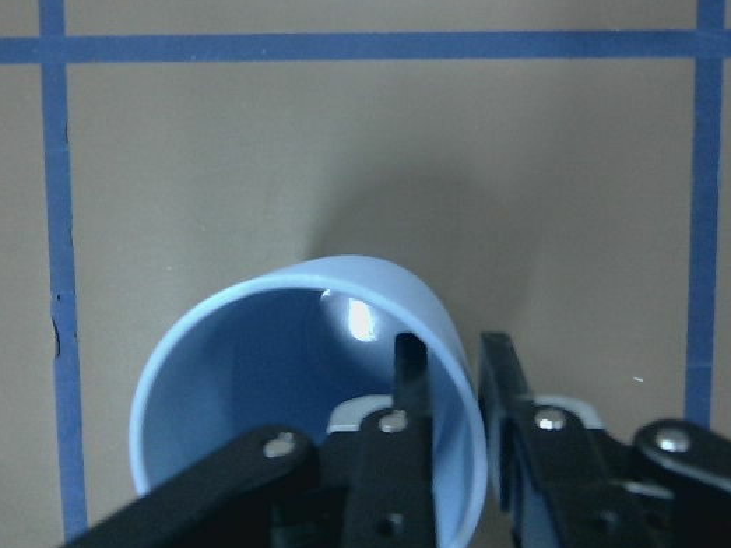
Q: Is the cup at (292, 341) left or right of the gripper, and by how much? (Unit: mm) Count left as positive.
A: 52
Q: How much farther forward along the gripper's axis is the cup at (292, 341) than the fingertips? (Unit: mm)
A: 60
